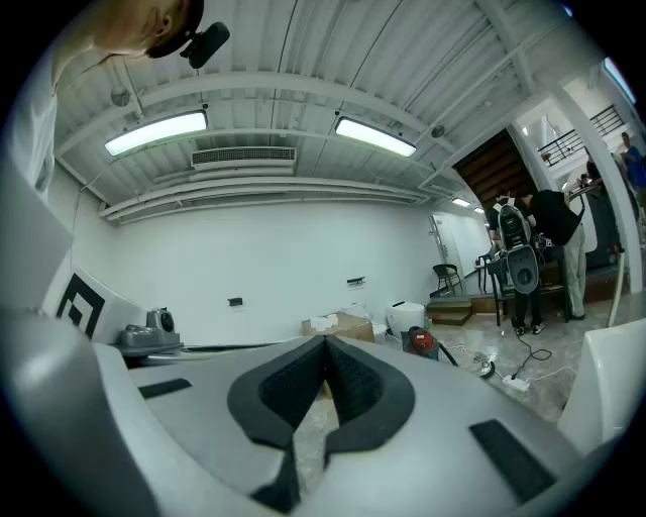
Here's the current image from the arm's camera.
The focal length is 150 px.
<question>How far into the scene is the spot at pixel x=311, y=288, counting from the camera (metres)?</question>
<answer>2.181 metres</answer>
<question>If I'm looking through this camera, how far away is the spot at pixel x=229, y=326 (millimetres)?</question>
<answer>1717 millimetres</answer>
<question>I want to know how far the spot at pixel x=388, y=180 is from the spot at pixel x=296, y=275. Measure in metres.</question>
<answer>2.471 metres</answer>
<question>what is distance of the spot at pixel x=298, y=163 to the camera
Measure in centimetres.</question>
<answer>204.8 centimetres</answer>
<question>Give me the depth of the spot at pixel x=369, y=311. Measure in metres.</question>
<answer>2.397 metres</answer>
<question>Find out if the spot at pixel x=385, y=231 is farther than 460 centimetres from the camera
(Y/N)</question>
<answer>N</answer>
